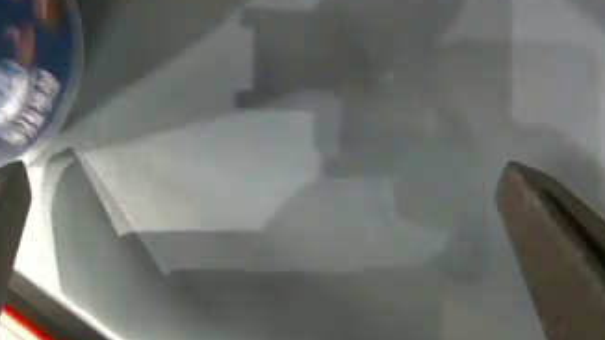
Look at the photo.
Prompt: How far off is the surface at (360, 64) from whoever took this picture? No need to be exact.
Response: approx. 6in

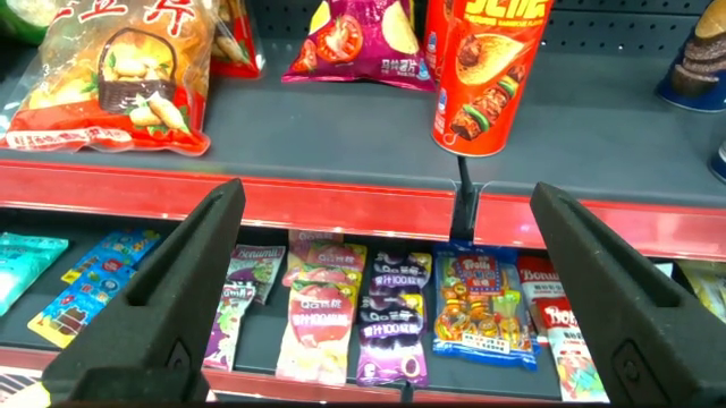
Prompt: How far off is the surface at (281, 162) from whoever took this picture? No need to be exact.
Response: approx. 12in

